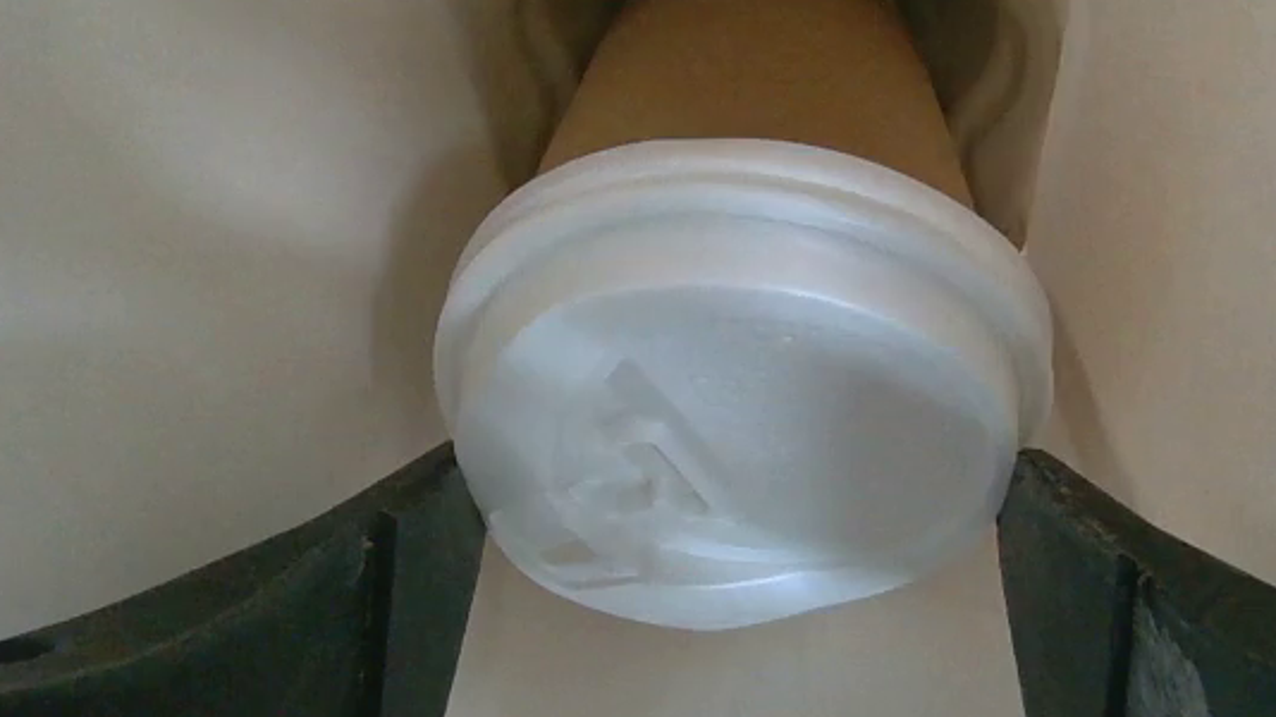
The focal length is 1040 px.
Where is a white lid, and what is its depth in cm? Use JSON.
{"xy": [741, 333], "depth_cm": 12.6}
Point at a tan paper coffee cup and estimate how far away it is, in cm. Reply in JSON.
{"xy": [756, 46], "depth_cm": 16.7}
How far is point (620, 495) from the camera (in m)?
0.144
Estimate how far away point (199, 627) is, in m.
0.076
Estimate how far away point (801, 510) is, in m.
0.147
